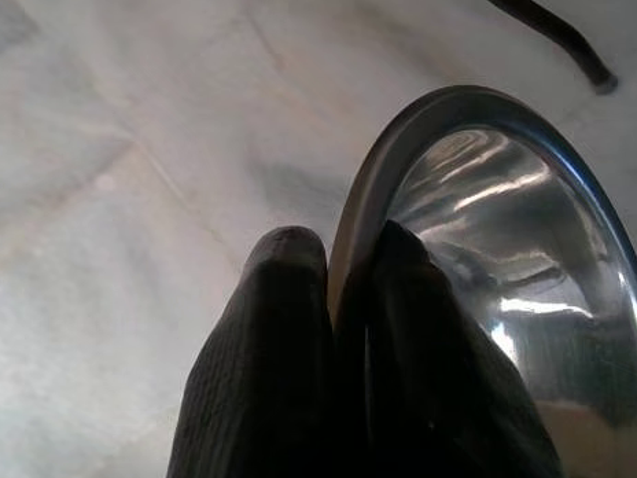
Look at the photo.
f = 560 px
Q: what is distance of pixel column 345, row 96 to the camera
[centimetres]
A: 66.8 centimetres
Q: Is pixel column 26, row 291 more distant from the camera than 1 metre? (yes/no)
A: no
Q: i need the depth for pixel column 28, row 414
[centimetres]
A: 64.8 centimetres
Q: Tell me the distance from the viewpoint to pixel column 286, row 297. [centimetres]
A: 7.0 centimetres
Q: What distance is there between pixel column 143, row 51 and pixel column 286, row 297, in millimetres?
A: 659 millimetres
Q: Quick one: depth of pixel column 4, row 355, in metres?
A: 0.646 metres
